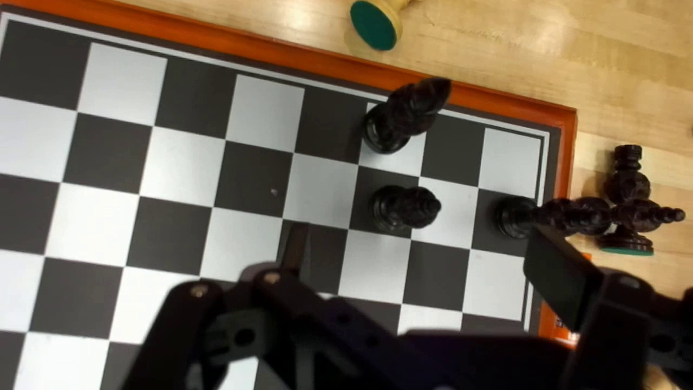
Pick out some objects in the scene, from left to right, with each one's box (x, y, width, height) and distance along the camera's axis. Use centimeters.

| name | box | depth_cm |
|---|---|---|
| checkered chess board | [0, 8, 560, 382] | 22.1 |
| light wooden chess piece | [350, 0, 61, 50] | 24.2 |
| black chess piece | [363, 77, 89, 77] | 17.8 |
| black chess piece | [369, 185, 72, 46] | 21.9 |
| black chess piece | [495, 197, 116, 42] | 24.1 |
| black chess piece | [597, 225, 56, 31] | 26.4 |
| black chess piece | [604, 145, 47, 59] | 27.5 |
| black chess piece | [611, 199, 74, 33] | 24.0 |

